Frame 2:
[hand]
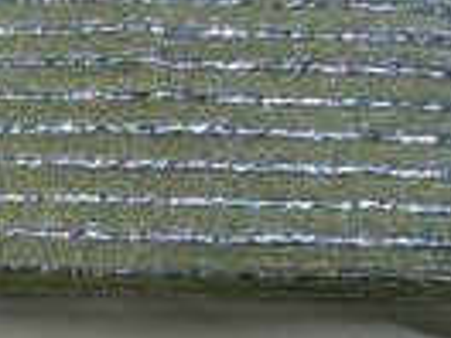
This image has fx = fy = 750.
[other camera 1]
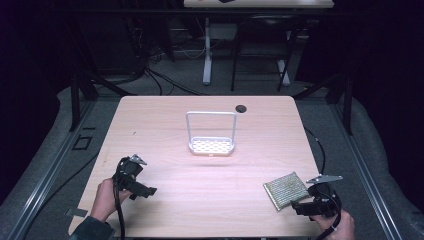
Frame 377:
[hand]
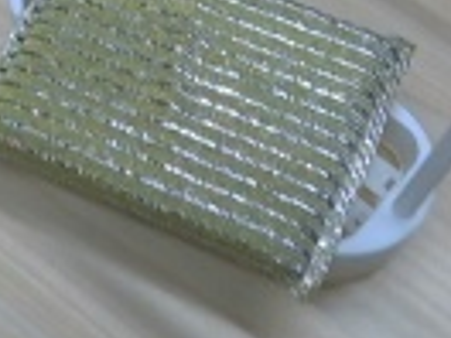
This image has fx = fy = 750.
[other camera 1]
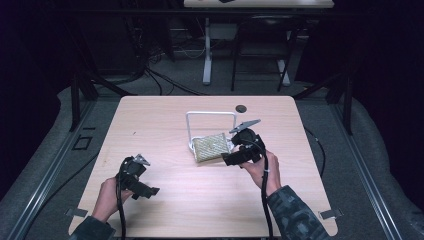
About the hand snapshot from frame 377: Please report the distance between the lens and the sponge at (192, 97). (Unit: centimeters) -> roughly 23.5 centimeters
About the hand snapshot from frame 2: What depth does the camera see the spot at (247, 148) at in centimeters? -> roughly 13.5 centimeters
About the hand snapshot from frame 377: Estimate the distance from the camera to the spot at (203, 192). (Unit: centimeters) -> roughly 22.2 centimeters
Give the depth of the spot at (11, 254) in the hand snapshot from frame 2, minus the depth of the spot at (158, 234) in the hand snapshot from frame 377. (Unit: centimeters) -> -12.8 centimeters
